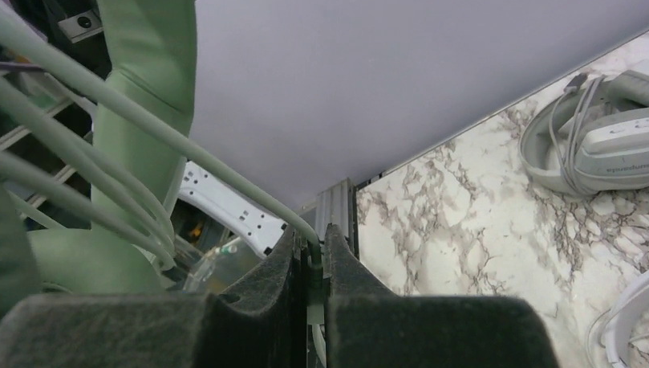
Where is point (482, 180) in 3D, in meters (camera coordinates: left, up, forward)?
(-0.264, 0.006, 0.574)

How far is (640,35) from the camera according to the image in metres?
0.565

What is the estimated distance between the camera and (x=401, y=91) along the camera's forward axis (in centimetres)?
70.6

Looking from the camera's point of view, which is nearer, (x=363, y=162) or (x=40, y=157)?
(x=363, y=162)

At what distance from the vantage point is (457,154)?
2.155 ft

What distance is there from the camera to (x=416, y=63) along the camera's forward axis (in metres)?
0.671

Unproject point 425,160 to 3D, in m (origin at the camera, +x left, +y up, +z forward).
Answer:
(-0.208, 0.049, 0.709)

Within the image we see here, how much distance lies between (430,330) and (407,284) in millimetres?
531

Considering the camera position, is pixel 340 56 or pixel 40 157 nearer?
pixel 340 56

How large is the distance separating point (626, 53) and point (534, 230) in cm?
36.7

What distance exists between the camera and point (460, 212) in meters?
0.558

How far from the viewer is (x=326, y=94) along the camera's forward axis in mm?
718

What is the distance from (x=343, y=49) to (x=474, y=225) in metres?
0.397

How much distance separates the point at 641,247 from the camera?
36.6 centimetres

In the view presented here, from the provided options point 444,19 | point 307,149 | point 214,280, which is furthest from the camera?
point 214,280

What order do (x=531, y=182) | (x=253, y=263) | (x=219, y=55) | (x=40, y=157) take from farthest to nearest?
(x=40, y=157) → (x=253, y=263) → (x=219, y=55) → (x=531, y=182)

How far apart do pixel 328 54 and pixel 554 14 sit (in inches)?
16.21

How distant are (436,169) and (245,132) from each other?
41.9 cm

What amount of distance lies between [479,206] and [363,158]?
1.051ft

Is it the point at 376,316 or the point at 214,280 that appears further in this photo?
the point at 214,280

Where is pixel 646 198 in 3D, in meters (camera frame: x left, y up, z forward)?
(-0.376, -0.017, 0.394)

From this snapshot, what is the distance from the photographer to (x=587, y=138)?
1.271ft

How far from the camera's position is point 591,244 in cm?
39.9
